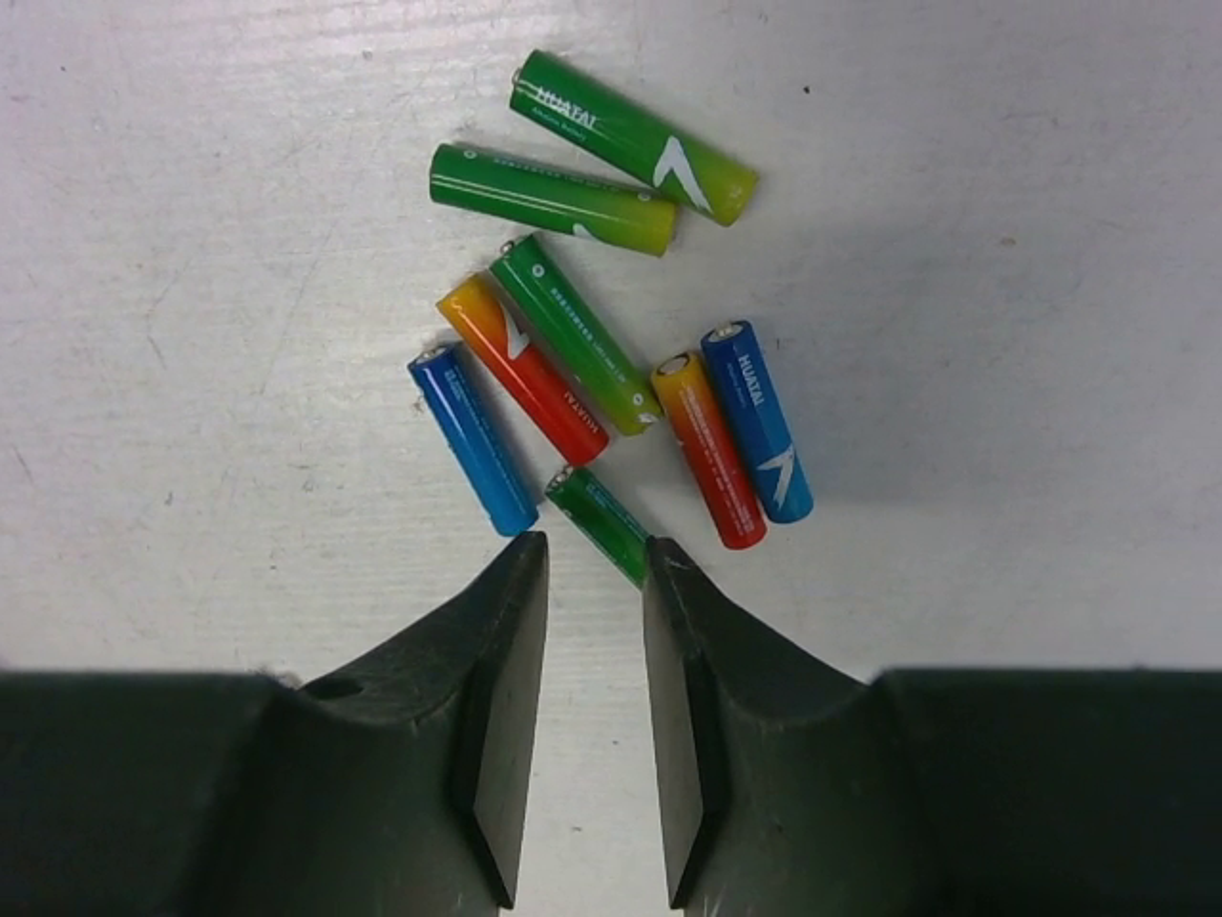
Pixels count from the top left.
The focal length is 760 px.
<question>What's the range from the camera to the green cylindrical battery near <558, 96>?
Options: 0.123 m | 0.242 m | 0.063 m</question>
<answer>0.123 m</answer>
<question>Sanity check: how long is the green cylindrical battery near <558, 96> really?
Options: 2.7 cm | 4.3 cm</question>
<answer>4.3 cm</answer>
